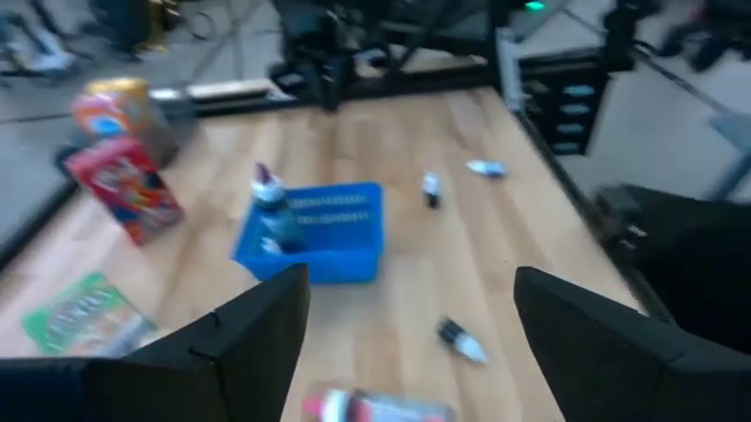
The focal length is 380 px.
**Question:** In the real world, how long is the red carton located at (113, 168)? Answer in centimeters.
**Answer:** 13.1 cm

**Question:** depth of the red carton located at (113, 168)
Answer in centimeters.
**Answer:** 44.4 cm

